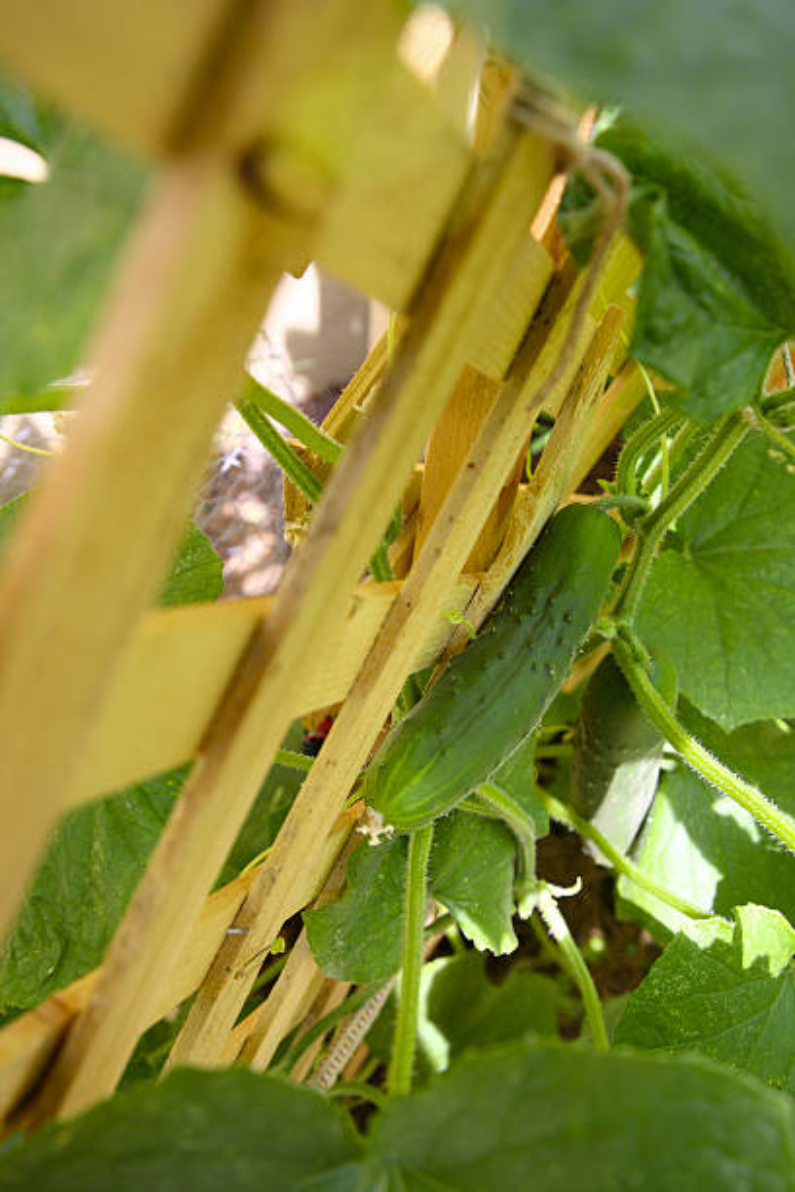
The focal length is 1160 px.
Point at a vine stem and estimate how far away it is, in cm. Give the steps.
Location: (410, 963)
Opposite edges: (400, 1095), (421, 828)
Span in pixels = sqrt((421 - 400)^2 + (1095 - 828)^2) = 268 px
Actual span: about 10.7 cm
Distance = focal length * actual span / span in pixels = 1160 * 10.7 / 268 = 46.3 cm
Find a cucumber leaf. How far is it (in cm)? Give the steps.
Location: (382, 889)
Opposite edges: (310, 947), (515, 854)
Span in pixels = sqrt((515 - 310)^2 + (947 - 854)^2) = 225 px
Actual span: about 11.0 cm
Distance = focal length * actual span / span in pixels = 1160 * 11.0 / 225 = 56.7 cm
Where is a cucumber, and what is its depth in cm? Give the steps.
Location: (499, 676)
Opposite edges: (390, 824), (608, 521)
Span in pixels = sqrt((608 - 390)^2 + (824 - 521)^2) = 373 px
Actual span: about 15.9 cm
Distance = focal length * actual span / span in pixels = 1160 * 15.9 / 373 = 49.4 cm
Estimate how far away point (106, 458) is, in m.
0.261
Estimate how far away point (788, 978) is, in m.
0.553
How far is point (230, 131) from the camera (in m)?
0.258
